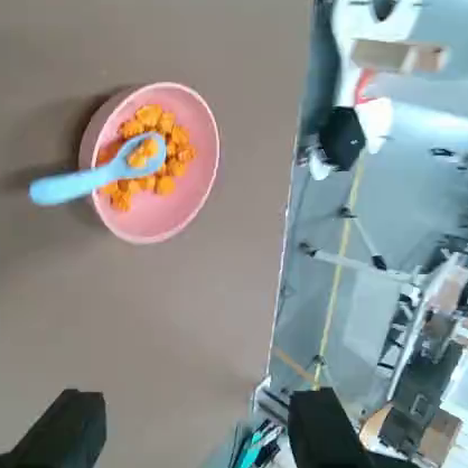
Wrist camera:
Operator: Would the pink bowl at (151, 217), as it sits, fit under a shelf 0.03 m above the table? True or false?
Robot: false
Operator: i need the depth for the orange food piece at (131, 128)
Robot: 0.364 m
